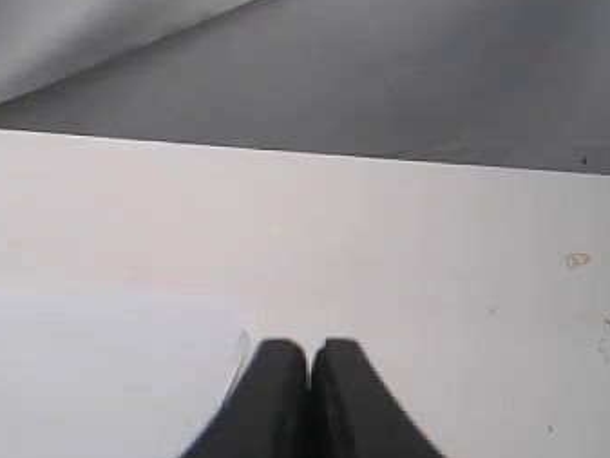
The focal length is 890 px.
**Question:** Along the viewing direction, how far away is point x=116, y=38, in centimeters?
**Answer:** approx. 102.3 cm

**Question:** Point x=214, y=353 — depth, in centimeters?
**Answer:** approx. 47.1 cm

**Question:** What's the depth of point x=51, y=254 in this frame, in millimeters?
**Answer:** approx. 569 mm

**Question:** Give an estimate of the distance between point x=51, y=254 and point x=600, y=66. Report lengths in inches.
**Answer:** approx. 24.3 in

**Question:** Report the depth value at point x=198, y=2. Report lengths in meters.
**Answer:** approx. 0.991 m

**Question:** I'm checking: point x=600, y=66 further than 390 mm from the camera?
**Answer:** yep

